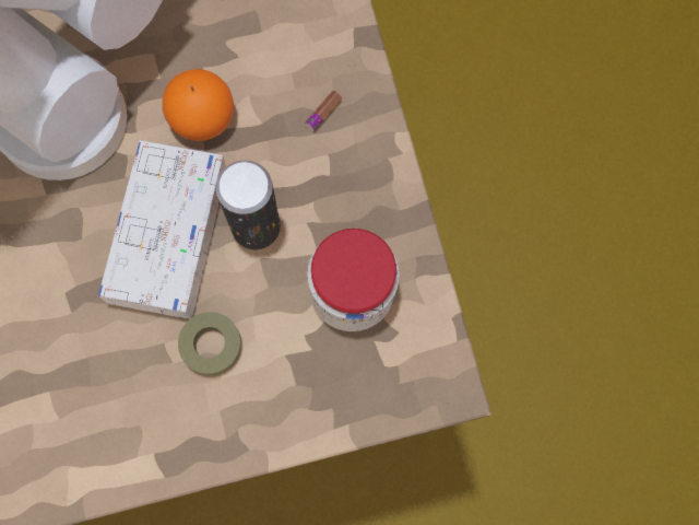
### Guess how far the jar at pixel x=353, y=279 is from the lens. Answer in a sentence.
The camera is 81.1cm from the jar at pixel x=353, y=279.

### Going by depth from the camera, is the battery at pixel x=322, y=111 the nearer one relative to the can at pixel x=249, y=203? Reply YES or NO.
NO.

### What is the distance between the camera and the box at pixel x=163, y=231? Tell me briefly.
87.5cm or so.

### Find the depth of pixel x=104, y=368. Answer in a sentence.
That's 88.0cm.

